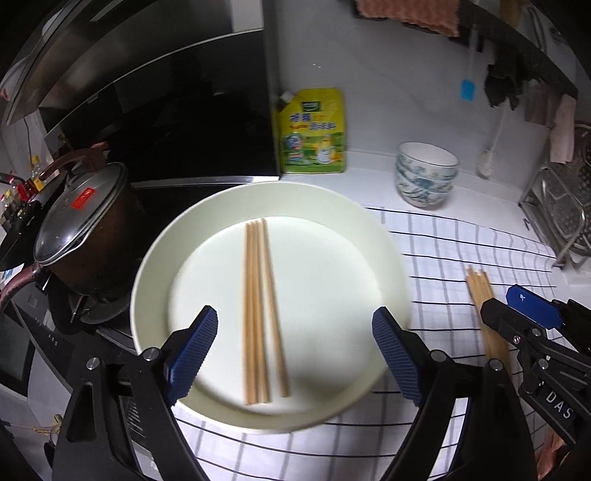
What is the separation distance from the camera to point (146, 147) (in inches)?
15.95

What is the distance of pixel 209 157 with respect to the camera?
0.415 m

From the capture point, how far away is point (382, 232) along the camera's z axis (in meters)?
0.240

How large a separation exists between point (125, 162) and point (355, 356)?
0.658m

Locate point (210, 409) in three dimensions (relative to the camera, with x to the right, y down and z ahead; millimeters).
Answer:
(-74, 140, 151)

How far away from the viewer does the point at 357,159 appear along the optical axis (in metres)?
0.447

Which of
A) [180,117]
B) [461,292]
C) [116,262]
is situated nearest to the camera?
[116,262]

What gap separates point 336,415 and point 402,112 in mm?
484

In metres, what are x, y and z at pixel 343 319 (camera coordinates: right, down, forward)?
(0.053, 0.077, 0.235)

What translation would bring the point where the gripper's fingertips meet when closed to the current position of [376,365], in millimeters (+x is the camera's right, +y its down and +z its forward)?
(73, 71, 46)

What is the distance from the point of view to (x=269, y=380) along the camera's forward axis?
194mm

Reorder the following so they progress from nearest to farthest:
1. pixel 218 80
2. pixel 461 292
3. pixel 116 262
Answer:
1. pixel 116 262
2. pixel 461 292
3. pixel 218 80

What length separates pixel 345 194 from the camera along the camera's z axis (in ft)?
1.344

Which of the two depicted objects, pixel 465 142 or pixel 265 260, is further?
pixel 465 142

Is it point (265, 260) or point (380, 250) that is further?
point (265, 260)

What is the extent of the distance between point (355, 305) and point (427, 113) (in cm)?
40.0

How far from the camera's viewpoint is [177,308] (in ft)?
0.811

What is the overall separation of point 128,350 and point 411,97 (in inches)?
24.87

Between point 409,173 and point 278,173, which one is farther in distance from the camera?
point 278,173

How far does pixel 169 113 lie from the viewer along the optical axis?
0.339 m

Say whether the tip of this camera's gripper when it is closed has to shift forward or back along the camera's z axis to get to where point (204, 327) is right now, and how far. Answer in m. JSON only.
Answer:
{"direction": "back", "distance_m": 0.037}

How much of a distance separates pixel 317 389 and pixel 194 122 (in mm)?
465

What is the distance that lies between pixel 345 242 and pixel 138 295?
0.265 meters

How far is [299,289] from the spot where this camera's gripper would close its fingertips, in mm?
132

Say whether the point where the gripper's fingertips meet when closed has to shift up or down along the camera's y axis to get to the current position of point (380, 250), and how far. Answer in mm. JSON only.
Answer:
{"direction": "up", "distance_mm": 32}

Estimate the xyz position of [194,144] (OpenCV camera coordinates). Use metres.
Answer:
(-0.204, -0.211, 0.392)

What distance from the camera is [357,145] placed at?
1.415 feet
